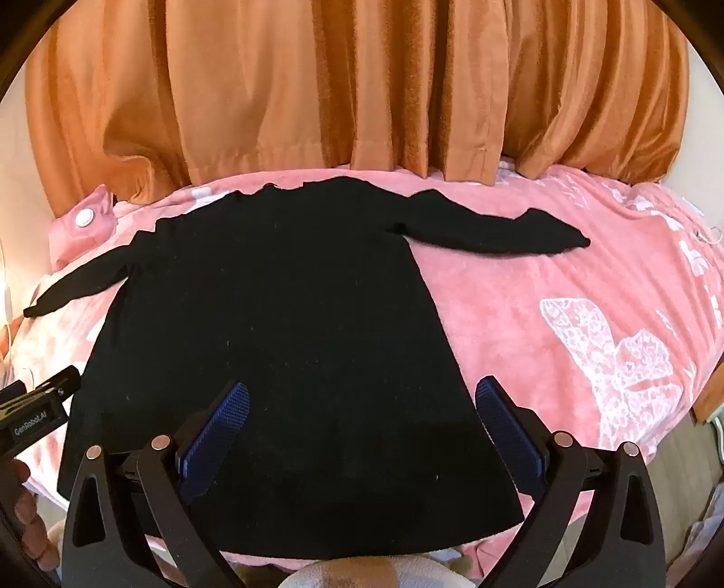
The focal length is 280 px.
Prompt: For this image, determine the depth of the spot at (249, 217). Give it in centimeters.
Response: Its depth is about 39.7 centimeters.

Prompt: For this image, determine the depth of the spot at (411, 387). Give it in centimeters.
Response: Its depth is about 21.9 centimeters.

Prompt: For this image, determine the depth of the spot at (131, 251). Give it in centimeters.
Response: Its depth is about 36.1 centimeters.

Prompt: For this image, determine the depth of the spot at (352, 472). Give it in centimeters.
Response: Its depth is about 17.4 centimeters.

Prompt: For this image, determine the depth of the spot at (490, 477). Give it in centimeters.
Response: Its depth is about 16.2 centimeters.

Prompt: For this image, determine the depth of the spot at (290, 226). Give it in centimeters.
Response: Its depth is about 37.2 centimeters.

